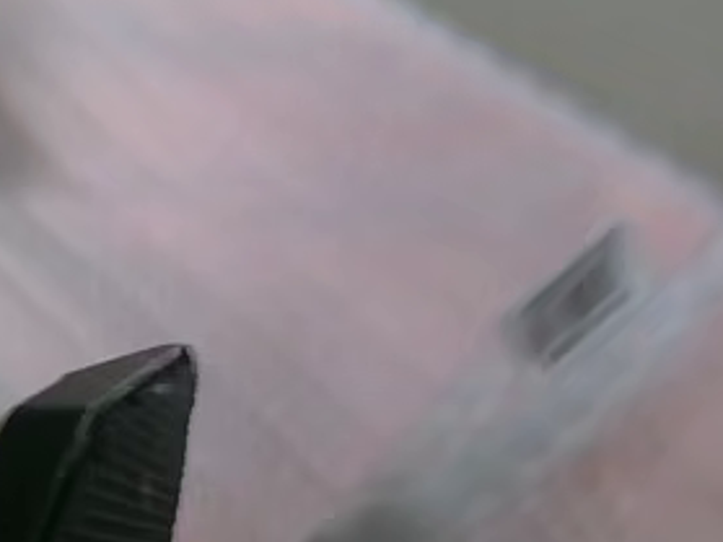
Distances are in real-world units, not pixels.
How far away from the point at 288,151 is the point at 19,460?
126 mm

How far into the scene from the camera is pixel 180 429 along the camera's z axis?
0.099 meters

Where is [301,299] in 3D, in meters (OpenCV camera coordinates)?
(-0.010, 0.005, 0.169)

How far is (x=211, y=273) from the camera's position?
17.4cm

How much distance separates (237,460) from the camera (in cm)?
15.0

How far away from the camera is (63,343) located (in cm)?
16.9

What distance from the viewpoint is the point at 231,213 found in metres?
0.183

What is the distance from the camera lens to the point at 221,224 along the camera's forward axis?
0.594 feet

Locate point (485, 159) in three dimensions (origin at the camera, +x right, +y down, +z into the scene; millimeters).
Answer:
(23, -21, 191)

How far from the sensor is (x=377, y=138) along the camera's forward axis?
0.641 feet

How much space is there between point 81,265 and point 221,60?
5.6 cm

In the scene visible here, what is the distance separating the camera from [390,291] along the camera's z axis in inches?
6.65

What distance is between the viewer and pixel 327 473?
144mm

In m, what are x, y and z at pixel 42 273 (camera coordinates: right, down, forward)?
(-0.055, 0.001, 0.178)

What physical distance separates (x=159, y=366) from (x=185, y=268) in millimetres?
82

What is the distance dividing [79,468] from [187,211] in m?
0.115

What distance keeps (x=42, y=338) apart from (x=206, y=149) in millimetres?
47
